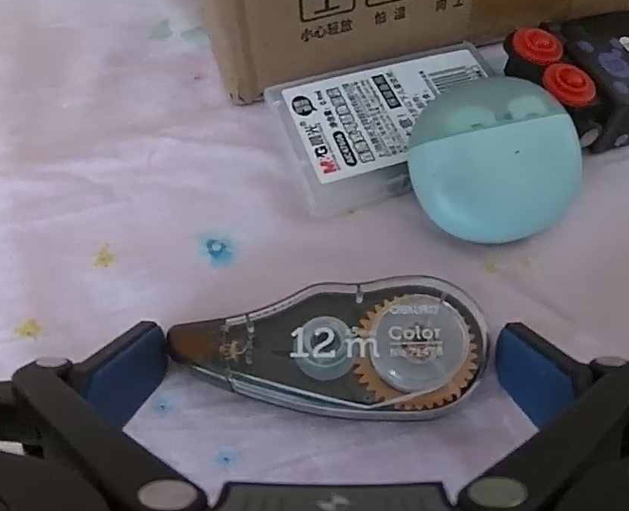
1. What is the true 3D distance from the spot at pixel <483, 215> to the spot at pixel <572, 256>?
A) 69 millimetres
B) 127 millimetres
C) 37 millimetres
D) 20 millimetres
C
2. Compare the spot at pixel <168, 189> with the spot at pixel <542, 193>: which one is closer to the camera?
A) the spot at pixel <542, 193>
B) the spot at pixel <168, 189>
A
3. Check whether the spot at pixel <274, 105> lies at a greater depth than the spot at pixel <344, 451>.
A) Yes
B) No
A
